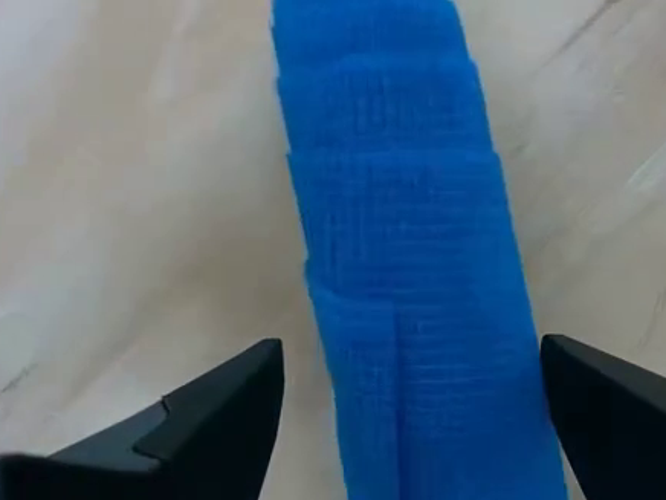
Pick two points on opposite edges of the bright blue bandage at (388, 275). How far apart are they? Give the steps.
Physical span: about 4.4 cm
Edges: (309, 290), (516, 252)
Apparent span = sqrt((516 - 309)^2 + (290 - 252)^2) = 210 px
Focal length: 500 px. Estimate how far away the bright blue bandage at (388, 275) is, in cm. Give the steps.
Depth = focal length * physical span / apparent span = 500 * 4.4 / 210 = 10.5 cm
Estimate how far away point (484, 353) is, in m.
0.102
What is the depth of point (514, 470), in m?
0.105
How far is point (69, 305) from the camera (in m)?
0.115
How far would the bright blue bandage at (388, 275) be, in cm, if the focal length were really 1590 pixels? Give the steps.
Depth = focal length * physical span / apparent span = 1590 * 4.4 / 210 = 33.3 cm
